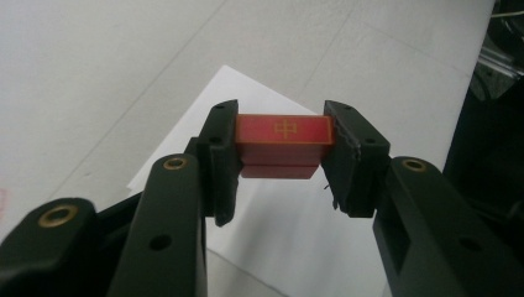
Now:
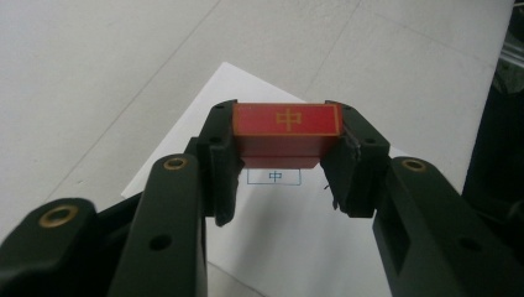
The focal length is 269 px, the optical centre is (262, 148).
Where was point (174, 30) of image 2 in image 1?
[177, 33]
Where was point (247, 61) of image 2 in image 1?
[246, 65]
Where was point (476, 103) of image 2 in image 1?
[453, 109]
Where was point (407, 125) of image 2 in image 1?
[391, 128]
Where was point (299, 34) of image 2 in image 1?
[294, 40]
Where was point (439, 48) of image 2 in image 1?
[421, 58]
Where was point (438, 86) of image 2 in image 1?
[419, 92]
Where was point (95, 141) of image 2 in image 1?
[102, 138]
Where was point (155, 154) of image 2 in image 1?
[159, 150]
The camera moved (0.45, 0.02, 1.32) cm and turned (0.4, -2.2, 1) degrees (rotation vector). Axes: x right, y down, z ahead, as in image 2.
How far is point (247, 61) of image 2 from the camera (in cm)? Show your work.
Match in image 1: (246, 65)
Lens distortion: small
Corrected for the turn = (246, 65) rotated by (-0.4, 2.2, -1) degrees = (255, 67)
Disparity in x = 255 − 247 = 8 px, too small to triangulate
Estimated depth ≈ 18.3 cm
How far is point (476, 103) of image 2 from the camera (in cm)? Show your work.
Match in image 1: (453, 109)
Lens distortion: small
Corrected for the turn = (453, 109) rotated by (-0.4, 2.2, -1) degrees = (468, 106)
Disparity in x = 468 − 476 = -8 px, too small to triangulate
Estimated depth ≈ 17.8 cm
